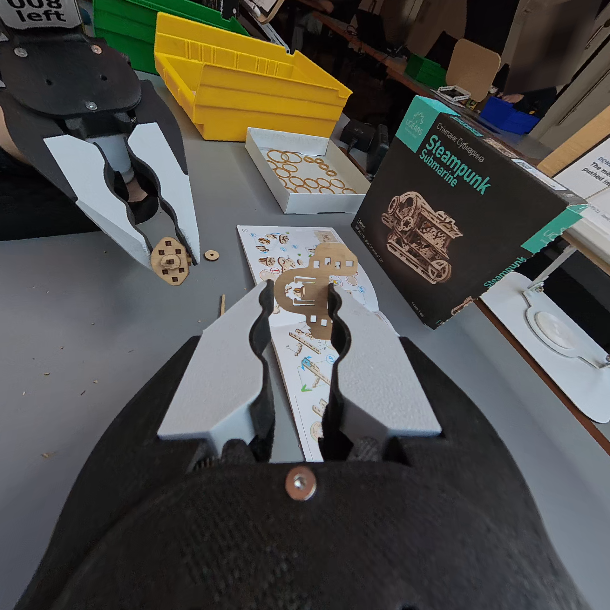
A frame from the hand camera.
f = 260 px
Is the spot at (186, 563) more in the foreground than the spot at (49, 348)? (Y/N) Y.
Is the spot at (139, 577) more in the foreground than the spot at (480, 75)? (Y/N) Y.
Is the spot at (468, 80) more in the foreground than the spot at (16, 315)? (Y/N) N.
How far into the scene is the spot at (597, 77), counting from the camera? Depth: 2893 mm.
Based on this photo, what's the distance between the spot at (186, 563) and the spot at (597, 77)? ~5098 mm
